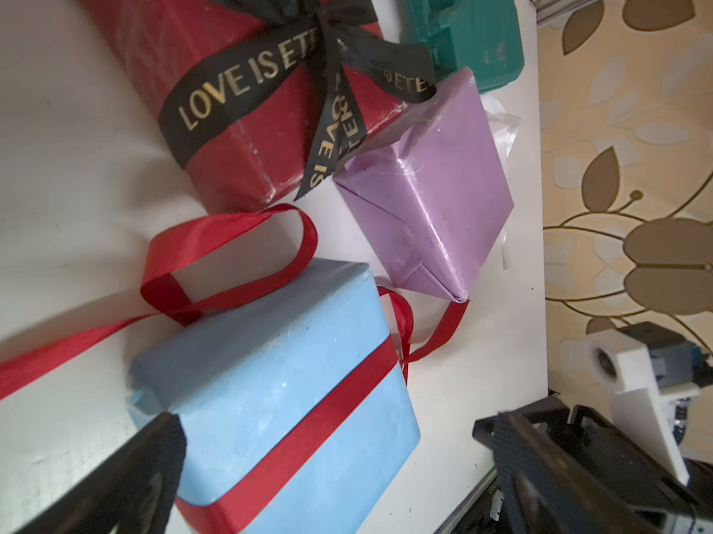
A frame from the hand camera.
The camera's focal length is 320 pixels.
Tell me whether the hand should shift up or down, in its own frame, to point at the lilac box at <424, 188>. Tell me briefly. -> It's up in the gripper's frame.
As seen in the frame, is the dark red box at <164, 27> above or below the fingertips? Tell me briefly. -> In the frame, the dark red box at <164, 27> is above the fingertips.
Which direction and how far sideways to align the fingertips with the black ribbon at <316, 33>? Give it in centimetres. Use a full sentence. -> I need to move sideways to line up with the black ribbon at <316, 33>, and the move is 1.1 centimetres left.
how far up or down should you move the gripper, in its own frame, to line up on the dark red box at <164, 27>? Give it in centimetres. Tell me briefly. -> You'd move 10.5 centimetres up.
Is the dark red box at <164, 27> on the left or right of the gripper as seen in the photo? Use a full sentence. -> In this image, the dark red box at <164, 27> sits on the gripper's left.
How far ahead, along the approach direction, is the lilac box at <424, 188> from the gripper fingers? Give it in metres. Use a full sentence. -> Along the gripper's pointing direction, the lilac box at <424, 188> lies ahead of the fingertips by 0.159 metres.
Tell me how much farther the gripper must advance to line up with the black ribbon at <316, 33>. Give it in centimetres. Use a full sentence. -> Projected onto the approach axis, the distance from the fingertips to the black ribbon at <316, 33> comes to 12.2 centimetres.
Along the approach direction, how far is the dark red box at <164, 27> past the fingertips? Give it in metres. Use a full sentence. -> For the fingertips to be even with the dark red box at <164, 27>, the arm must advance 0.092 metres.
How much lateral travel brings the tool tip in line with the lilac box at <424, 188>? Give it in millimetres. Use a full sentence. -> To be in line with the lilac box at <424, 188>, the fingertips should slide 61 millimetres right.
